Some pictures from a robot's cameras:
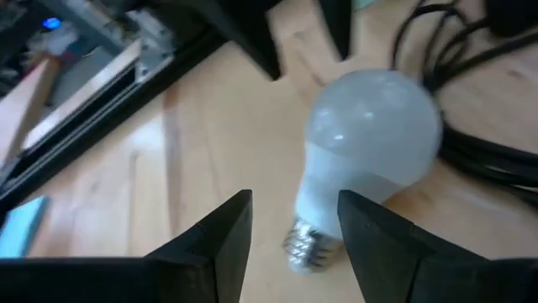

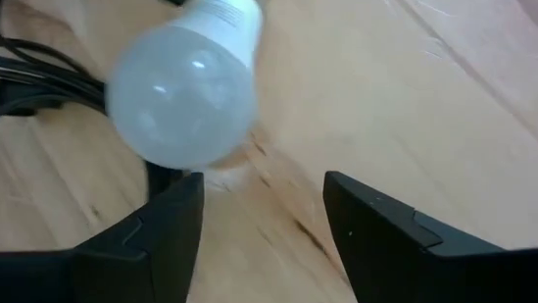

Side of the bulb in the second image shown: left.
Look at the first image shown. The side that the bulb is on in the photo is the right.
